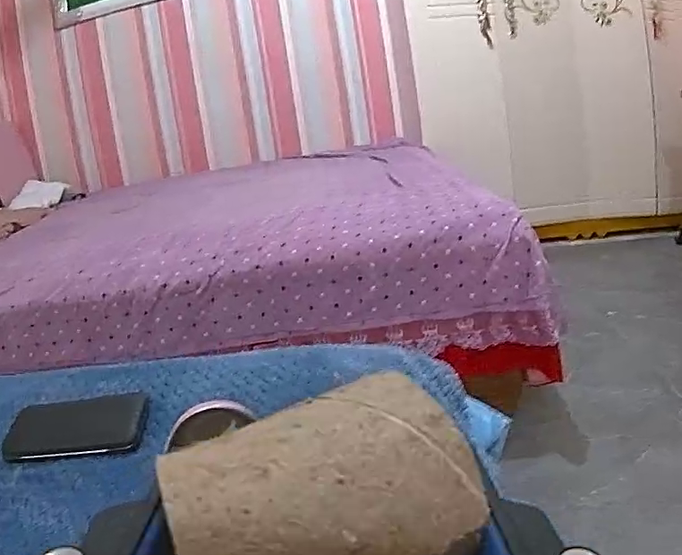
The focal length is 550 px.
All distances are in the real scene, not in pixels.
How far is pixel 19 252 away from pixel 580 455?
1712 mm

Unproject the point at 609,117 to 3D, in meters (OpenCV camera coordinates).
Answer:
(1.274, -0.769, 2.322)

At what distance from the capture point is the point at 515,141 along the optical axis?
236.2 cm

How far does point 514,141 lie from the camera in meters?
2.362

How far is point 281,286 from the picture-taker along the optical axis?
1.097 metres

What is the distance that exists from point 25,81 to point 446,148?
244.1 cm

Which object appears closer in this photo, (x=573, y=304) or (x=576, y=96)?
(x=573, y=304)

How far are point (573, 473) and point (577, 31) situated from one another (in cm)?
202.9

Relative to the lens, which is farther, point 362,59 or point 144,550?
point 362,59

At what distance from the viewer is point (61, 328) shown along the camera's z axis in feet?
3.662

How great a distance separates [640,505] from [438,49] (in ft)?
6.451

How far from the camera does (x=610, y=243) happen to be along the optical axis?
7.855 feet

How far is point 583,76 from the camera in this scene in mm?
2267

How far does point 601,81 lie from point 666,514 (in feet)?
6.743

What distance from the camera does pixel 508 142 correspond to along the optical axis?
2.363 meters

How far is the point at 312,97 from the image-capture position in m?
2.880

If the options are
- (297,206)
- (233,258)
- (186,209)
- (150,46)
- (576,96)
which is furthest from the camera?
(150,46)

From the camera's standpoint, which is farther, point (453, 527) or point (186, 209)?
point (186, 209)

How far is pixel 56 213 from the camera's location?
230.3cm

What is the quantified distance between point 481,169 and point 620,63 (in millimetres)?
895

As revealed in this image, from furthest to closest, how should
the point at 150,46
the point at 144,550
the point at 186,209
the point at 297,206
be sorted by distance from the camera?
the point at 150,46 → the point at 186,209 → the point at 297,206 → the point at 144,550

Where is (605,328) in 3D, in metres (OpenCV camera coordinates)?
(0.844, 0.153, 1.612)

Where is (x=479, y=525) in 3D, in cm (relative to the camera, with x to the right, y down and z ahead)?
(2.5, 4.4, 9.1)
